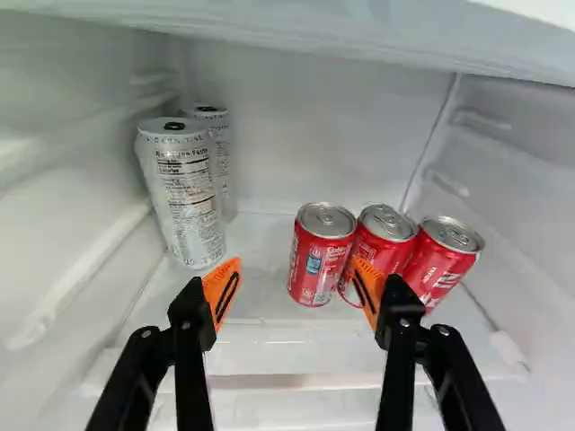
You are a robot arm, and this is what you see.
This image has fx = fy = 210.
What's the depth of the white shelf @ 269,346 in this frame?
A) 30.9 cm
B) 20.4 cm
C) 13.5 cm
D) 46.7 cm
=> B
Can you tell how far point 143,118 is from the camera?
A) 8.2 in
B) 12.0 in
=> A
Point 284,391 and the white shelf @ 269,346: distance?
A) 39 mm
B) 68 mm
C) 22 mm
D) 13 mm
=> A
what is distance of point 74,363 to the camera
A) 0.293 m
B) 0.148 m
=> B
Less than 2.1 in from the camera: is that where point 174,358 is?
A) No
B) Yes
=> A
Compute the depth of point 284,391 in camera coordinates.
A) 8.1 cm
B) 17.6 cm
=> B
